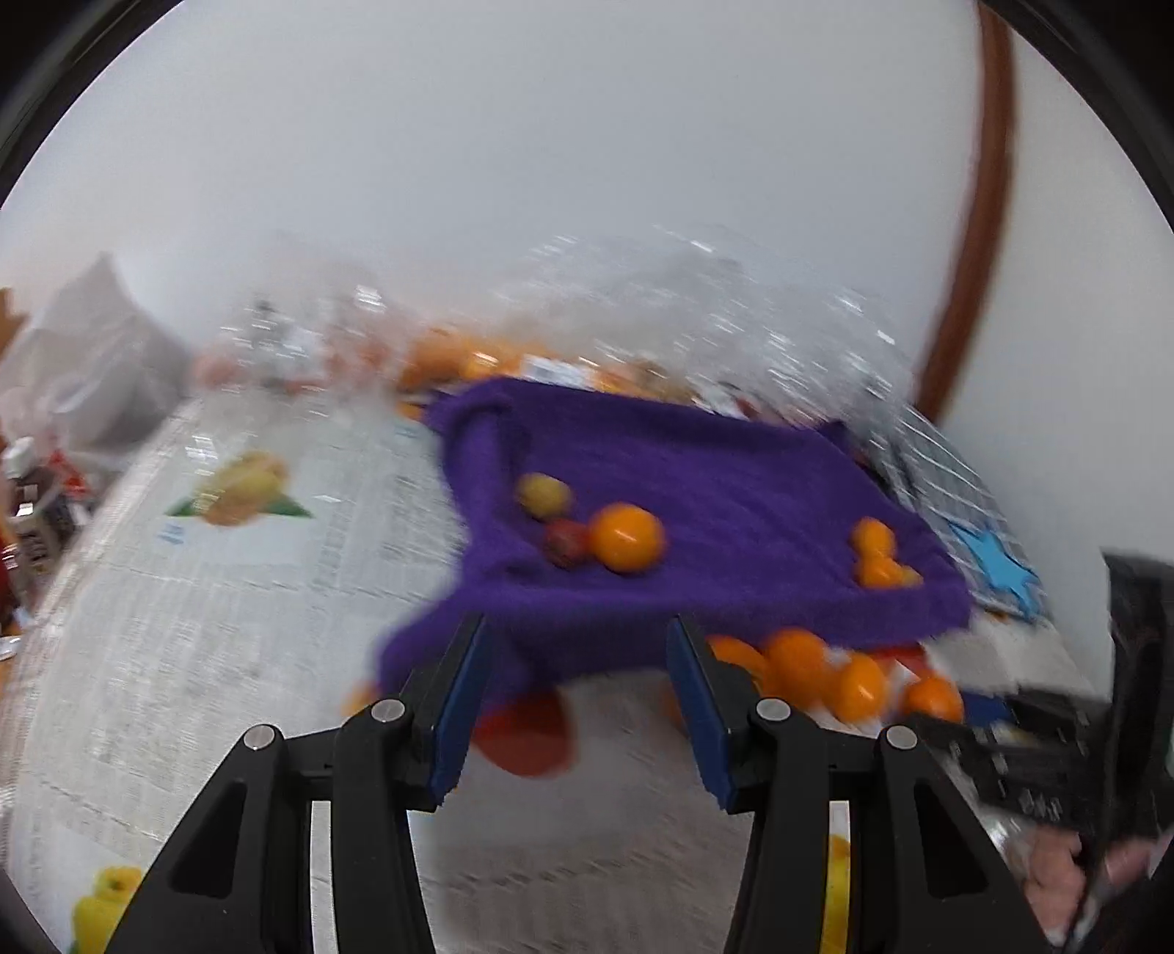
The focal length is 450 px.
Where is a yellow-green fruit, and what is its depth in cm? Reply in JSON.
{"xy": [544, 498], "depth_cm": 23.4}
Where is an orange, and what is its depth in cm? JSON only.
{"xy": [625, 534], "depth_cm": 21.3}
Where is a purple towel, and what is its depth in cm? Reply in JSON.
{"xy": [760, 508], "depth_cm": 31.5}
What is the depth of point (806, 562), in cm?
27.3
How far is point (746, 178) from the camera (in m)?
0.386
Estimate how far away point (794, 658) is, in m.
0.165
